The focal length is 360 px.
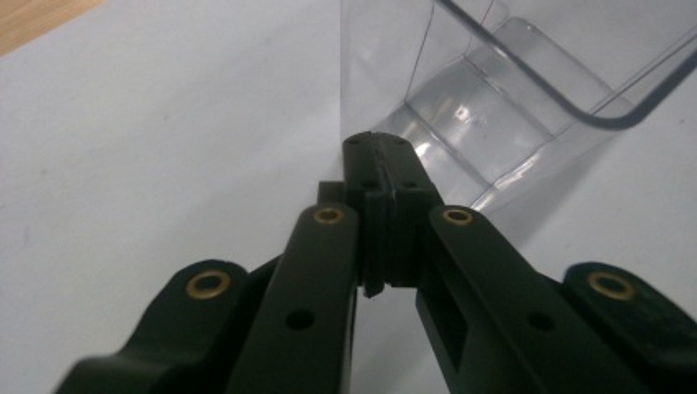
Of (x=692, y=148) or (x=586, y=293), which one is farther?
(x=692, y=148)

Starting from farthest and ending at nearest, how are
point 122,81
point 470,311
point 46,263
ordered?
point 122,81
point 46,263
point 470,311

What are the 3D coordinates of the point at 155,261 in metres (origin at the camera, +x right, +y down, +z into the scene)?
(-0.077, 0.026, 0.141)

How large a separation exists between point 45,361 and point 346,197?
0.130 meters

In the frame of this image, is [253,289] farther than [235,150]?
No

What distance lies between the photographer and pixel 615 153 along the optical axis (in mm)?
160

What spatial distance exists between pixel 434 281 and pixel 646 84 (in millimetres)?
172

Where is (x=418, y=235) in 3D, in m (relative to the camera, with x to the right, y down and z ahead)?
(0.018, 0.010, 0.088)

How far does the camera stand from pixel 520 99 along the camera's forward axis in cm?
17.0

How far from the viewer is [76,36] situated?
177 millimetres

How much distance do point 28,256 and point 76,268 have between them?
20mm

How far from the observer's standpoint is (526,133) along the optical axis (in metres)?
0.164

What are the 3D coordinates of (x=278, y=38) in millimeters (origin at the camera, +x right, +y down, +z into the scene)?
(-35, -80, 180)

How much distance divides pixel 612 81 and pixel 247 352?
0.683ft

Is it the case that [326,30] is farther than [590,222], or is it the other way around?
[326,30]

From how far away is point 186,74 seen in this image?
0.172 meters

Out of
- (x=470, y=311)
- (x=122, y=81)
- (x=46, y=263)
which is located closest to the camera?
(x=470, y=311)

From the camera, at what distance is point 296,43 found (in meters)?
0.180

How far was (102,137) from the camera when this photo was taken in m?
0.159

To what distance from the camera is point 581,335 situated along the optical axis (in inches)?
2.01

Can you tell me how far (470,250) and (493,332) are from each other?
0.75 inches

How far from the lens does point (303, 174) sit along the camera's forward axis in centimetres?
15.6

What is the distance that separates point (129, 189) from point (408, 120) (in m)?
0.128
